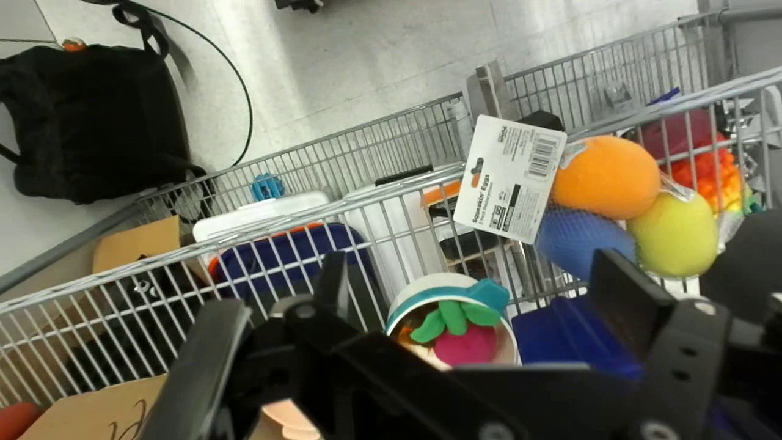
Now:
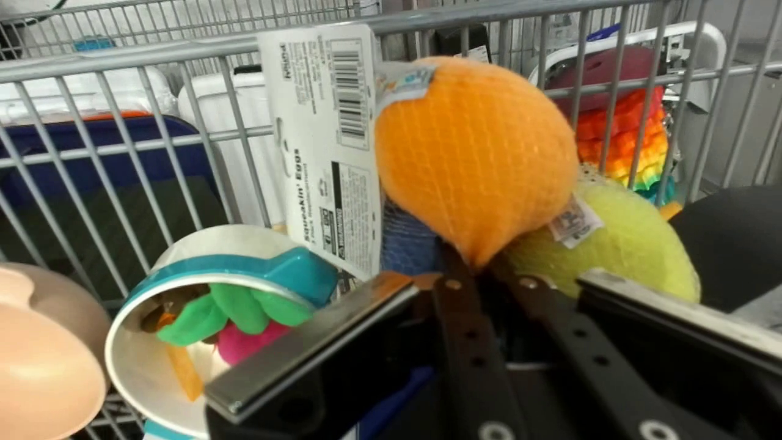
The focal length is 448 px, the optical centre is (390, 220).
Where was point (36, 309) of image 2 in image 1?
hidden
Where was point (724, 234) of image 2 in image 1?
[750, 244]
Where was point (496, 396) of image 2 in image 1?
on the gripper
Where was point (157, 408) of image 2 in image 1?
hidden
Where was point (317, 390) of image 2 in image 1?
on the gripper
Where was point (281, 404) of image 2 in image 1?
on the gripper
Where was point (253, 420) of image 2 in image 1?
on the gripper
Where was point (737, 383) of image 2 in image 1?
on the gripper
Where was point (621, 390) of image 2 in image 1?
on the gripper
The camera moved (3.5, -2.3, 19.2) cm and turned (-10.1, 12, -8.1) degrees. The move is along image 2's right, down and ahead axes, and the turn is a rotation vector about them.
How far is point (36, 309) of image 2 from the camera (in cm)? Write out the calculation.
Same point in image 1: hidden, so can't triangulate
Depth by eye ≈ 22.9 cm
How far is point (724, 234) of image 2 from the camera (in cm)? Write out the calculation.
Same point in image 1: (750, 244)
Lens distortion: small
Without the rotation = (750, 244) rotated by (10.1, -12, 8.1) degrees = (615, 205)
Shift in x = 615 - 724 = -109 px
Pixels from centre = 615 - 390 = 225 px
Depth = (focal length × move right - pixels from centre × move ahead) / shift = (448 × 3.5 - 225 × 19.2) / (-109) = (1568 - 4320) / (-109) = -2752 / (-109) = 25.2 cm
